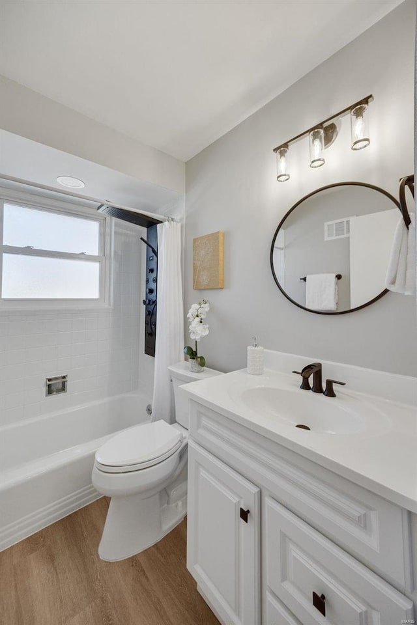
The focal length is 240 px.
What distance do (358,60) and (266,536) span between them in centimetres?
186

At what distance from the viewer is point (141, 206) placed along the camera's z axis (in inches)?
89.0

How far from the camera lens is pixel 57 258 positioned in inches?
84.9

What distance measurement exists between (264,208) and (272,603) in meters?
1.64

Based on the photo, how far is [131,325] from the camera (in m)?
2.54

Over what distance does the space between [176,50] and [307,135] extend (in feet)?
2.39

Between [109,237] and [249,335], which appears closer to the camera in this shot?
[249,335]

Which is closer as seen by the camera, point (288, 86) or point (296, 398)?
point (296, 398)

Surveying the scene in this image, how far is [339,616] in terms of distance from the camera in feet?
1.91

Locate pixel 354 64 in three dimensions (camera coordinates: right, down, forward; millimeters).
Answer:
(637, -1084, 1066)

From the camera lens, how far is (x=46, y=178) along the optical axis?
1.73 metres

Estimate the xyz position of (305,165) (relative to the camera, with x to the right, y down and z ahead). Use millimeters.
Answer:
(491, -746, 1238)

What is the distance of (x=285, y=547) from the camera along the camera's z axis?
71 cm

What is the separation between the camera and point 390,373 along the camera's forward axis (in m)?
0.97

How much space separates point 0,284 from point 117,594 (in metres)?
2.05

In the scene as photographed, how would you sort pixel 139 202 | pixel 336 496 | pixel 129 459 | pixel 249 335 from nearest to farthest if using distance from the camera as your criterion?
pixel 336 496 < pixel 129 459 < pixel 249 335 < pixel 139 202

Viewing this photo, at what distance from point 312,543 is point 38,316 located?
223cm

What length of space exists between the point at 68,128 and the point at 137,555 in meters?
2.40

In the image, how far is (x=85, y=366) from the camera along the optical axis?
7.35 feet

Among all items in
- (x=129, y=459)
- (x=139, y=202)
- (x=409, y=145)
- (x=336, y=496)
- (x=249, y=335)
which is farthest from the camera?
(x=139, y=202)

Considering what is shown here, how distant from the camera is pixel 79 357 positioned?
2209 mm

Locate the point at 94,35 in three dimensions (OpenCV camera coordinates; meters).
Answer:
(-0.50, -1.22, 1.07)

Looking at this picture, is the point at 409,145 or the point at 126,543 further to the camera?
the point at 126,543
